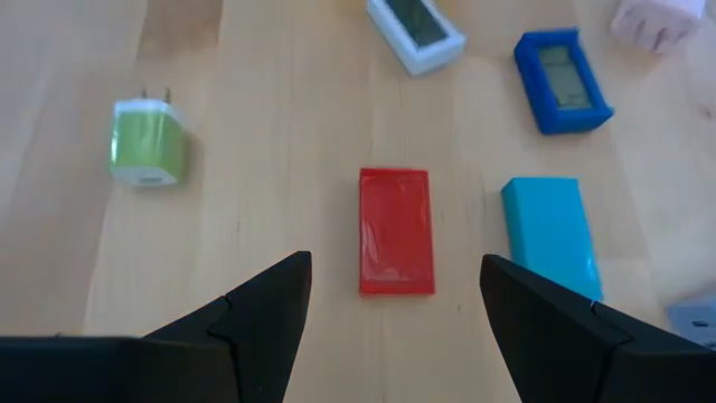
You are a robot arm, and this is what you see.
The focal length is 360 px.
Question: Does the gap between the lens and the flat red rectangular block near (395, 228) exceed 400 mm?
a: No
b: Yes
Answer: a

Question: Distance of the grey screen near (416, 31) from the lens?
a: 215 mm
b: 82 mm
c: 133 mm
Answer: a

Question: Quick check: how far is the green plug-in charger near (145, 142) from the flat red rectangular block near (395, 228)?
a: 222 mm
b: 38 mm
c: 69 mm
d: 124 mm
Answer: d

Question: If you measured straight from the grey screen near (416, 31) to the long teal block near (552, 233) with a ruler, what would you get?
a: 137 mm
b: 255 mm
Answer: a

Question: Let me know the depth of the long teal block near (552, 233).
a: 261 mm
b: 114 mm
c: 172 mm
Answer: c

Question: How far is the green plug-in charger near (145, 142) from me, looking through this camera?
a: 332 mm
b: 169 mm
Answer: b

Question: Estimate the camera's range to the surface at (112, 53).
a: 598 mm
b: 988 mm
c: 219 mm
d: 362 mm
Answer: c

